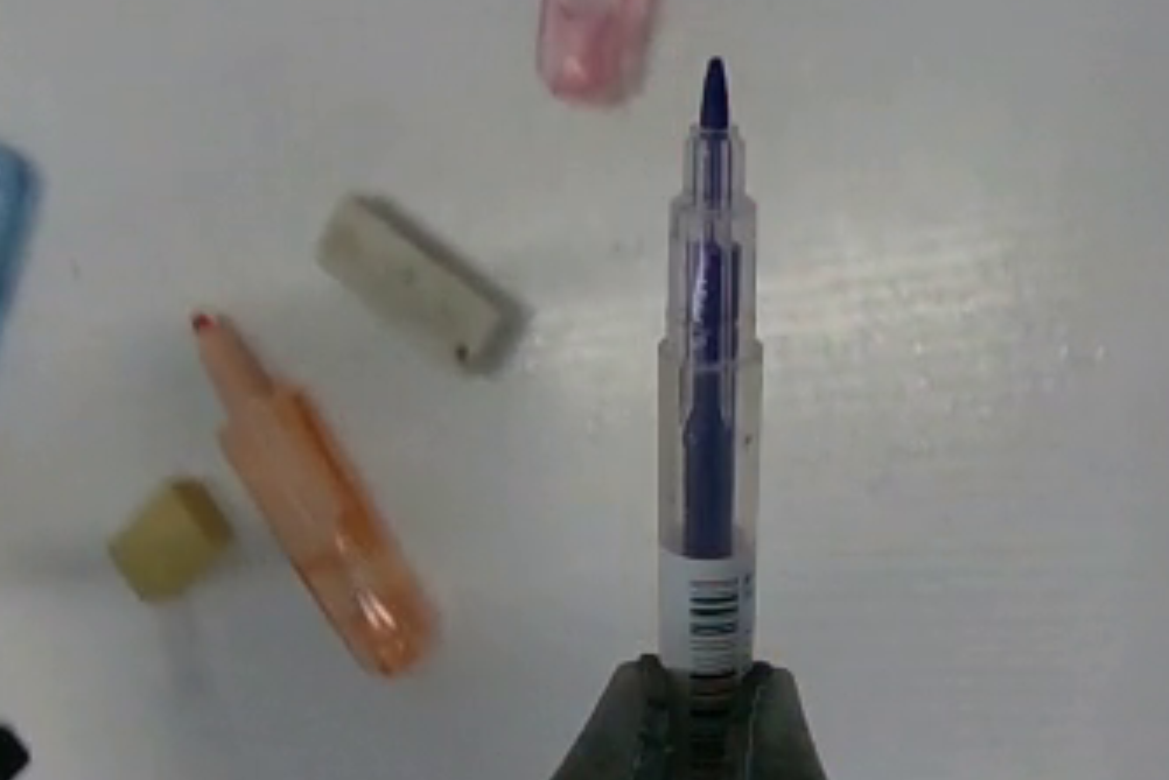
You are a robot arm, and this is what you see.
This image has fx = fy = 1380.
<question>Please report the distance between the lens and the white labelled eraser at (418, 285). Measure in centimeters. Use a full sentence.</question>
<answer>Relative to the camera, the white labelled eraser at (418, 285) sits at a depth of 34.4 centimetres.</answer>
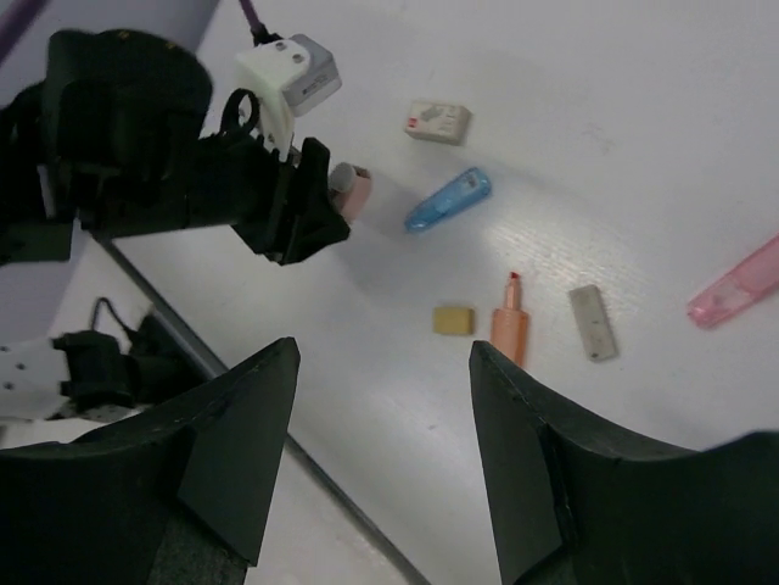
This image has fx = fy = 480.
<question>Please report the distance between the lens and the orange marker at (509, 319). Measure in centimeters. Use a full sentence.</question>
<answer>Relative to the camera, the orange marker at (509, 319) sits at a depth of 38.2 centimetres.</answer>
